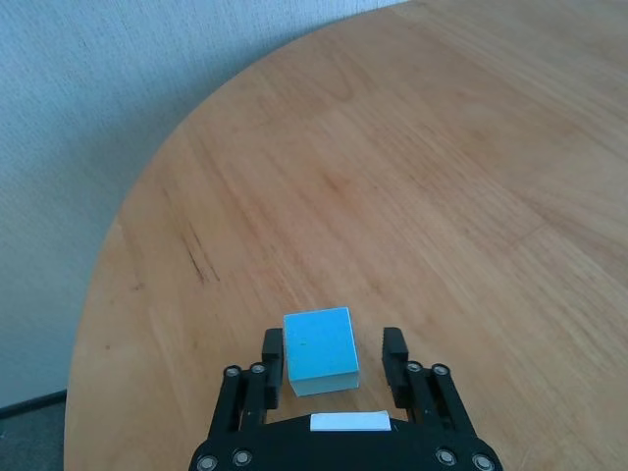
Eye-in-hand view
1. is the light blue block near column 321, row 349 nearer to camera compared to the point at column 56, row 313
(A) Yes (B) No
A
